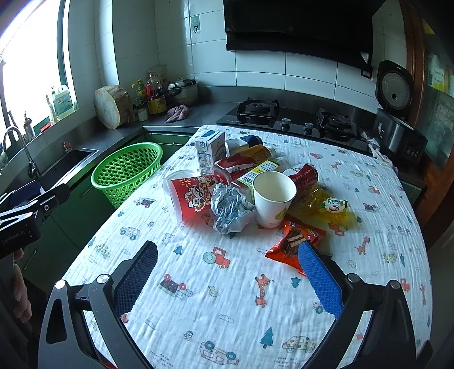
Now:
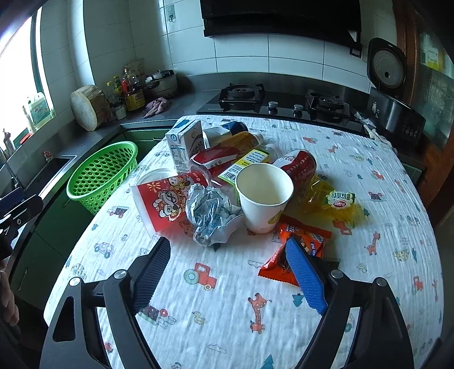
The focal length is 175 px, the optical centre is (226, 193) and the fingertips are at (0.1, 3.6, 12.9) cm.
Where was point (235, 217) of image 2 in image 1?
[249, 212]
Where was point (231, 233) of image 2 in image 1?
[245, 225]
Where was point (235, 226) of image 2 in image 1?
[248, 220]
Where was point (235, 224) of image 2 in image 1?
[248, 217]
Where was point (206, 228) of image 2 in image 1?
[226, 219]
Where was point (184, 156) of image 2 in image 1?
[209, 161]
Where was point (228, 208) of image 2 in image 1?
[245, 204]
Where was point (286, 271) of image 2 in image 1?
[287, 256]
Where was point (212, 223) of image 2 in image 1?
[231, 214]
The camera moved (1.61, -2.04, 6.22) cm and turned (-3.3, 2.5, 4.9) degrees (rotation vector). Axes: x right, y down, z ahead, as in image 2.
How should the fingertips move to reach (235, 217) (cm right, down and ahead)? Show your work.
In image 1: (249, 212)
Lens distortion: small
Corrected for the turn = (249, 212) rotated by (3.3, -2.5, -4.9) degrees = (242, 200)
Disparity in y = 200 - 217 = -17 px
Pixels from centre = 200 - 193 = 7 px
Depth = (focal length · move down - pixels from centre · move ahead) / disparity = (175 · (-2.04) - 7 · 6.22) / (-17) = (-357 - 43.54) / (-17) = -400.54 / (-17) = 23.6 cm
Right of the camera = (x - centre x) · depth / focal length = (235 - 226) · 23.6 / 175 = 1.2 cm
Down from the camera = (y - centre y) · depth / focal length = (217 - 193) · 23.6 / 175 = 3.2 cm
From the fingertips = (right, down, depth) - fingertips = (1.2, 3.2, 23.6) - (0.1, 3.6, 12.9) = (1.1, -0.4, 10.7) cm
Would the fingertips close on that exact spot? no
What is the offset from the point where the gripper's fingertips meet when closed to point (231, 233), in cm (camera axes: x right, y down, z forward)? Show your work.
In image 1: (245, 225)
Lens distortion: small
Corrected for the turn = (245, 225) rotated by (3.3, -2.5, -4.9) degrees = (239, 213)
Disparity in y = 213 - 233 = -20 px
Pixels from centre = 213 - 193 = 20 px
Depth = (focal length · move down - pixels from centre · move ahead) / disparity = (175 · (-2.04) - 20 · 6.22) / (-20) = (-357 - 124.4) / (-20) = -481.4 / (-20) = 24.1 cm
Right of the camera = (x - centre x) · depth / focal length = (231 - 226) · 24.1 / 175 = 0.7 cm
Down from the camera = (y - centre y) · depth / focal length = (233 - 193) · 24.1 / 175 = 5.5 cm
From the fingertips = (right, down, depth) - fingertips = (0.7, 5.5, 24.1) - (0.1, 3.6, 12.9) = (0.6, 1.9, 11.2) cm
Would the fingertips close on that exact spot? no
